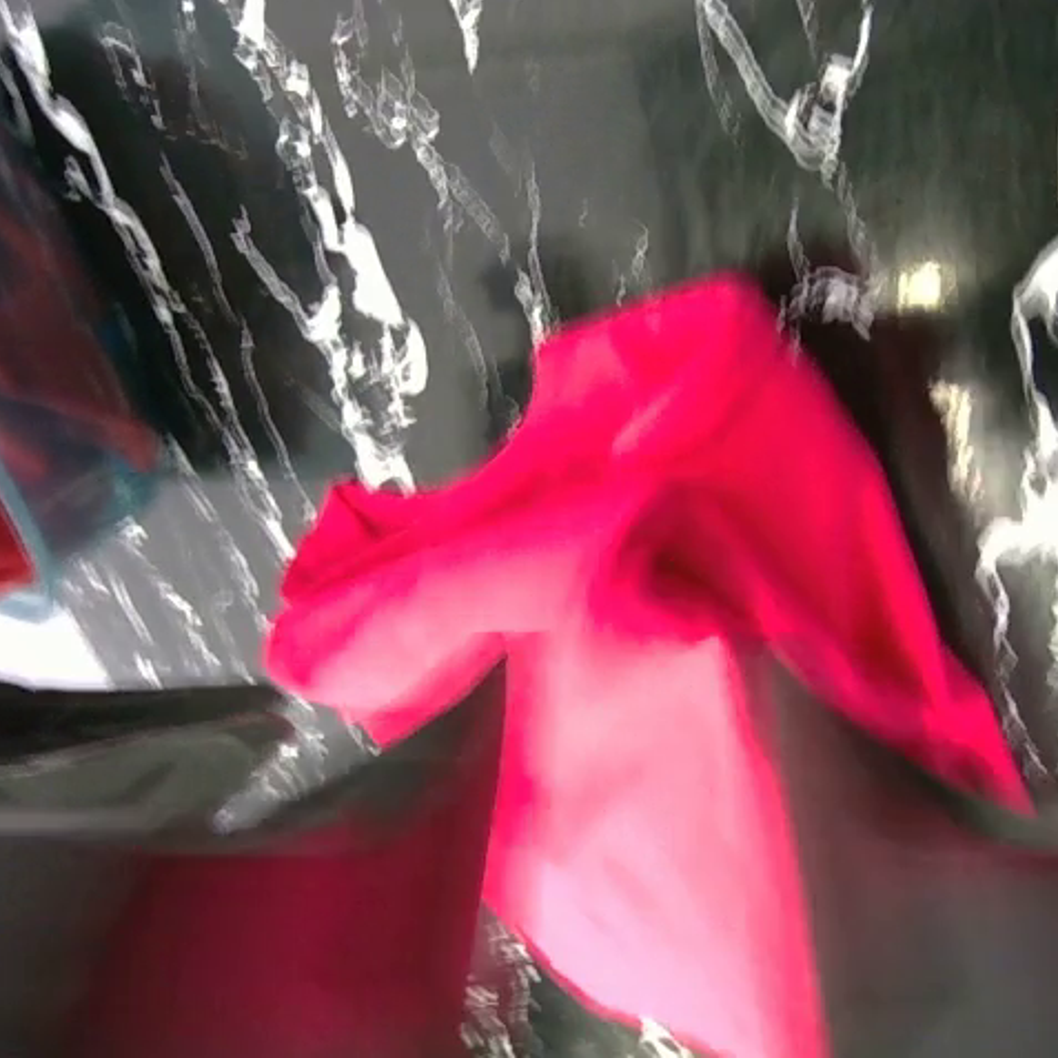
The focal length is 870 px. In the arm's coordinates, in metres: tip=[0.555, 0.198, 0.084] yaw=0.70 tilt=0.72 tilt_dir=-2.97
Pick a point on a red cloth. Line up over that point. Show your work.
Red cloth: pixel (686, 504)
Going straight down, the gripper lands at: (724, 577)
Error right in the image ≈ -0.011 m
Error up in the image ≈ 0.012 m
Image right, in the arm's axes = (cos(yaw), sin(yaw)) = (cos(0.70), sin(0.70)) = (0.765, 0.644)
Image up, in the arm's axes = (-sin(yaw), cos(yaw)) = (-0.644, 0.765)
Move = error right × image right + error up × image up = -0.011 × (0.765, 0.644) + 0.012 × (-0.644, 0.765) = (-0.016, 0.002) m
Goal = tip + move = (0.555, 0.198) + (-0.016, 0.002) = (0.539, 0.200) m
Length of the move = √((-0.016)² + 0.002²) = 0.016 m
Lined up before moving (within 0.02 m)? 0.016 < 0.02, so yes
